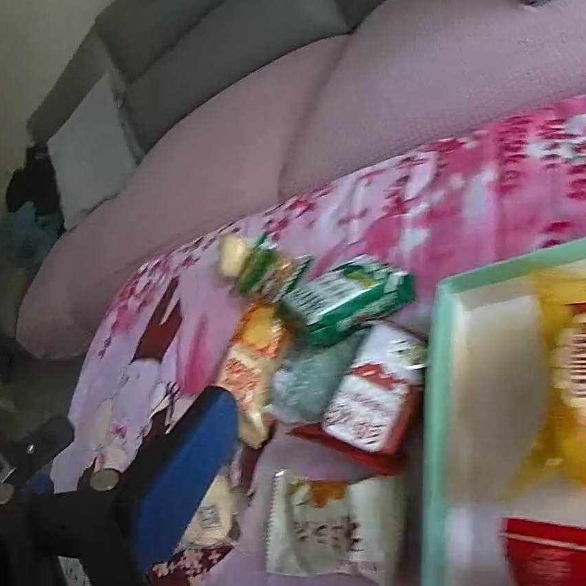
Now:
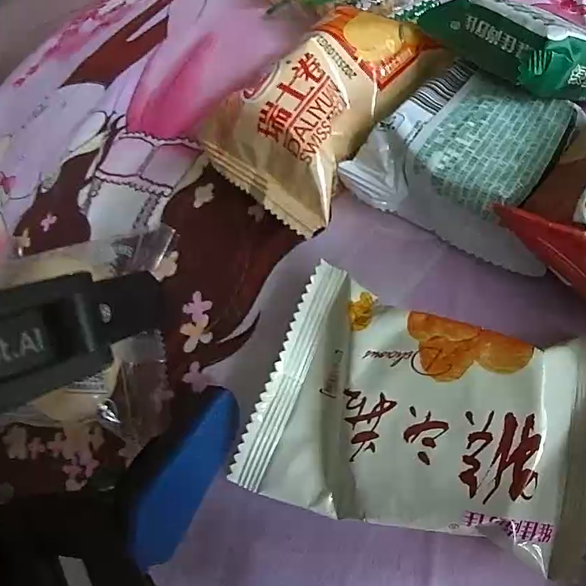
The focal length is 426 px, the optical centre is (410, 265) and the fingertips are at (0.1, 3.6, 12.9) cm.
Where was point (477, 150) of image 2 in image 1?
[308, 390]
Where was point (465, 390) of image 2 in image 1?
[328, 509]
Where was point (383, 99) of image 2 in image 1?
[276, 364]
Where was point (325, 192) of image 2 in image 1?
[260, 425]
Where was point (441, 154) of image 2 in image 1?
[293, 397]
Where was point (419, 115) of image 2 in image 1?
[283, 377]
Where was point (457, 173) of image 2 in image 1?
[300, 406]
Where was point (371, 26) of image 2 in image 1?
[258, 325]
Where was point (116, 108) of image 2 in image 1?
[170, 378]
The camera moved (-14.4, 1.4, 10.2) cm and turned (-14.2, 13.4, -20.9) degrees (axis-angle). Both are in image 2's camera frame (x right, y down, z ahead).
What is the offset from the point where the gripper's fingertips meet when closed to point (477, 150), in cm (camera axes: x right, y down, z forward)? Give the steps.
In image 1: (308, 390)
Lens distortion: small
With the camera's turn undone = (308, 390) rotated by (14.2, -13.4, 20.9) degrees = (179, 224)
Parallax in x = 179 - 477 = -298 px
Pixels from centre = 179 - 410 = -231 px
Depth = (focal length * move right - pixels from centre * move ahead) / parallax = (426 * (-14.4) - (-231) * 10.2) / (-298) = (-6134.4 - (-2356.2)) / (-298) = -3778.2 / (-298) = 12.7 cm
Right of the camera = (x - centre x) * depth / focal length = (477 - 410) * 12.7 / 426 = 2.0 cm
Down from the camera = (y - centre y) * depth / focal length = (150 - 265) * 12.7 / 426 = -3.4 cm
From the fingertips = (right, down, depth) - fingertips = (2.0, -3.4, 12.7) - (0.1, 3.6, 12.9) = (1.9, -7.0, -0.2) cm
Would closing now pinch that exact spot? no
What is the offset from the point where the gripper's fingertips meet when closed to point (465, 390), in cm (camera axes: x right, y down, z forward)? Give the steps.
In image 1: (328, 509)
Lens distortion: too large to triangulate
Depth by eye ≈ 9.5 cm
Right of the camera = (x - centre x) * depth / focal length = (465 - 410) * 9.5 / 426 = 1.2 cm
Down from the camera = (y - centre y) * depth / focal length = (390 - 265) * 9.5 / 426 = 2.8 cm
From the fingertips = (right, down, depth) - fingertips = (1.2, 2.8, 9.5) - (0.1, 3.6, 12.9) = (1.1, -0.8, -3.4) cm
Would closing now pinch that exact spot? maybe
